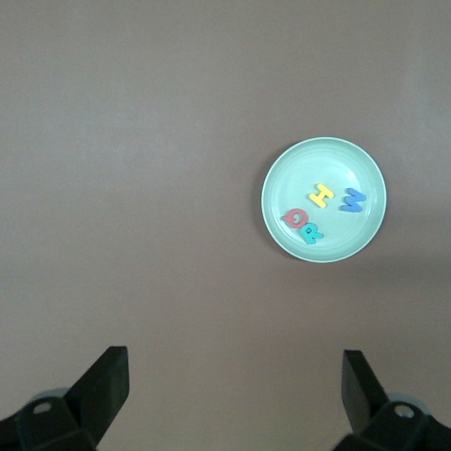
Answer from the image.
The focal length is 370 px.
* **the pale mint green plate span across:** 198 millimeters
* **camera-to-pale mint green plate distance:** 589 millimeters
